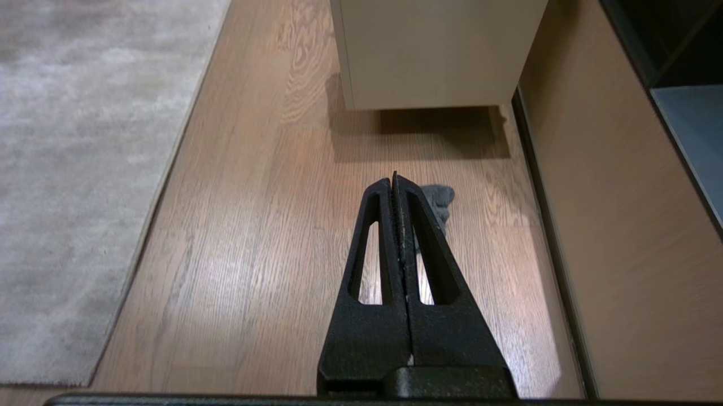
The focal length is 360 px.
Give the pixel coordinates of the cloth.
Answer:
(438, 199)

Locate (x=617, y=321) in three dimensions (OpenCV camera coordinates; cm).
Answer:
(39.6, 18.4, 53.5)

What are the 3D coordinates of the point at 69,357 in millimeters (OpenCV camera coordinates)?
(-567, 312, 704)

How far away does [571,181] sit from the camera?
0.670m

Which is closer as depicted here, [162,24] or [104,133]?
[104,133]

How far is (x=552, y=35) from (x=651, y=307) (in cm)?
55.6

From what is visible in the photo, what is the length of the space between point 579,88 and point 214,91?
0.953 metres

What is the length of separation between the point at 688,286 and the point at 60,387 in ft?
3.333

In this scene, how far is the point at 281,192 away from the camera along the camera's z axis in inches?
34.79

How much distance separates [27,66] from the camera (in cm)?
120.6

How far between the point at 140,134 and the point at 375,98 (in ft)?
2.221

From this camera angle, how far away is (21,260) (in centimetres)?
83.4

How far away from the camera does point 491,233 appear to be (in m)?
0.789

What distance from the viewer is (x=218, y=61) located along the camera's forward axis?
3.804 feet

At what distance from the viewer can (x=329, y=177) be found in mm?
894

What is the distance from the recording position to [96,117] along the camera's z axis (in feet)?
3.470

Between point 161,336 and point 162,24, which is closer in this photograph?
point 161,336

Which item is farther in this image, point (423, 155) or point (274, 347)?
point (423, 155)
